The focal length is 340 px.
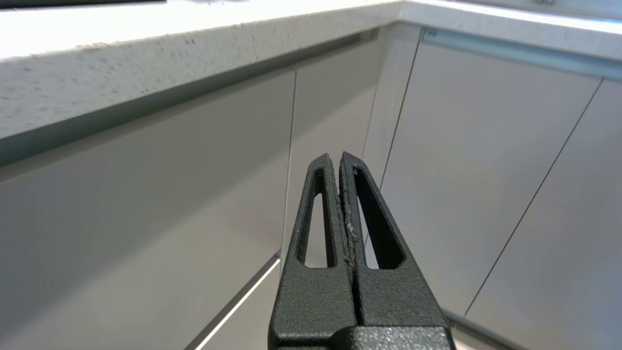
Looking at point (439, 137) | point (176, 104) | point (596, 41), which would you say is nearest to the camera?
point (176, 104)

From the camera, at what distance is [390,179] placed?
0.86 meters

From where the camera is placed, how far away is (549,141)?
66.1 cm

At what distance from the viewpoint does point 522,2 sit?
102.5 centimetres

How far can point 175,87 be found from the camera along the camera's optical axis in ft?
1.01

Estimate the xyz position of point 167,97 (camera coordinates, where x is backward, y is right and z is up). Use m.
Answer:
(-0.306, -0.131, 0.070)

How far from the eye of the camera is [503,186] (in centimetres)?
74.1

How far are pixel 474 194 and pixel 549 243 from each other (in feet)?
0.61

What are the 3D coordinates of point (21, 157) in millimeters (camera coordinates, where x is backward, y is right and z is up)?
(-223, -197, 12)

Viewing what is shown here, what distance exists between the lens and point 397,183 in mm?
861

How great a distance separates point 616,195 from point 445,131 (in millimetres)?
331

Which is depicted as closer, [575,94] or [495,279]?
[575,94]

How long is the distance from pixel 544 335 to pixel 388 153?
23.87 inches

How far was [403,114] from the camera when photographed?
0.77m

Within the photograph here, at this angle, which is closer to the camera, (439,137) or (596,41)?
(596,41)

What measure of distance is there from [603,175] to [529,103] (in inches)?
7.62

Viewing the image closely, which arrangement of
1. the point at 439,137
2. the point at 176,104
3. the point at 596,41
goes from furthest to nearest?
the point at 439,137
the point at 596,41
the point at 176,104

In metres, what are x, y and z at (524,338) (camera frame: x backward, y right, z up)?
(-0.884, 0.559, -0.429)

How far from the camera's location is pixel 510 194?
743mm

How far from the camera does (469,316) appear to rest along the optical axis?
3.088 feet

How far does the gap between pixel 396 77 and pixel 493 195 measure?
34.1cm

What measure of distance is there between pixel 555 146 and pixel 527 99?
0.11m

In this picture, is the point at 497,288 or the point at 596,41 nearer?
the point at 596,41
